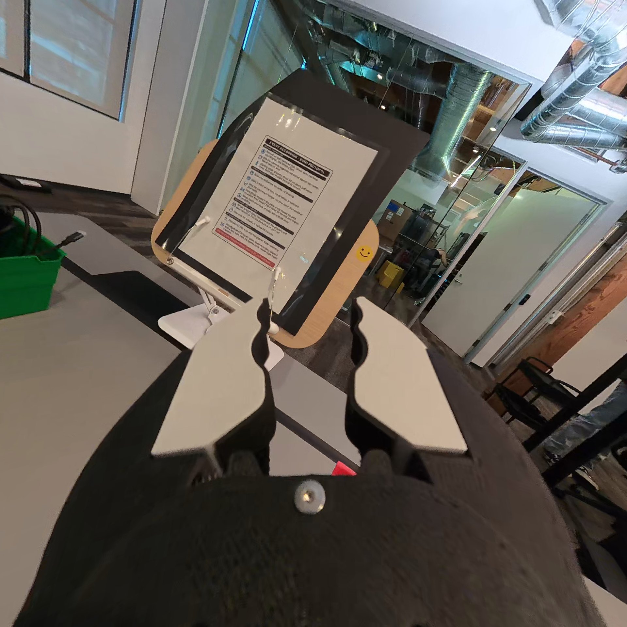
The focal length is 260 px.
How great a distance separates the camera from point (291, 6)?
3.44 m

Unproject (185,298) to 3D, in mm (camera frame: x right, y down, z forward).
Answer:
(-293, -33, 604)

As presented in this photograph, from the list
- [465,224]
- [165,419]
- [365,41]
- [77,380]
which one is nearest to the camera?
[165,419]

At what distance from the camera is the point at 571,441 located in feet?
6.90

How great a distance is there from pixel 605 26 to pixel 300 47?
4172 mm

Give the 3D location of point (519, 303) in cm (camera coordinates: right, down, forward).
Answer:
(265.2, -13.2, 338.3)

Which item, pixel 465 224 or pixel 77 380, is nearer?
pixel 77 380

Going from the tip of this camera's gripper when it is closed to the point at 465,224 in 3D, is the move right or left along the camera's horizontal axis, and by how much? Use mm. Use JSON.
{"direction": "right", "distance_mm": 2124}

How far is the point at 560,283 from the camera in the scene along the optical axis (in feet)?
10.71

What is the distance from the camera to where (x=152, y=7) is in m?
2.37

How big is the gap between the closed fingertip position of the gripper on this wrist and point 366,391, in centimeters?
7.6

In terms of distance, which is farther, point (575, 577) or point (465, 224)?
point (465, 224)

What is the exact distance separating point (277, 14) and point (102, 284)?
5.06 m

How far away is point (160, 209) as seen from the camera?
10.865 ft

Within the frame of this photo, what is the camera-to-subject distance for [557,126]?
98.33 inches

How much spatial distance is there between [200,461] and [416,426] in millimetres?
53

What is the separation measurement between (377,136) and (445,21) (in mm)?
2602

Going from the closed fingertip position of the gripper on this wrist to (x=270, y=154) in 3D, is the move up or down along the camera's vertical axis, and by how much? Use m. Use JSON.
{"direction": "up", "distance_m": 0.245}

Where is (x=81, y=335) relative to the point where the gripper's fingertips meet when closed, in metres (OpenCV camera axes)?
(-0.349, 0.040, 0.253)

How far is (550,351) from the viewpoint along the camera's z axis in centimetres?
230.7

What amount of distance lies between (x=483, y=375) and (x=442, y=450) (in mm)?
4463

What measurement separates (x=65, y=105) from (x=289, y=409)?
3.33m

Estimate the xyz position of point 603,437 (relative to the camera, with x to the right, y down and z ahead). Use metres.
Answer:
(1.863, 0.793, 1.687)

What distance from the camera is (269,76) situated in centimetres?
411.5

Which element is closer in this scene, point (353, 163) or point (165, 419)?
point (165, 419)

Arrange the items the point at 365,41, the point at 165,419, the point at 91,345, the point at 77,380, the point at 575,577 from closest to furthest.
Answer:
the point at 575,577
the point at 165,419
the point at 77,380
the point at 91,345
the point at 365,41

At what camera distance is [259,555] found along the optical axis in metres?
0.04
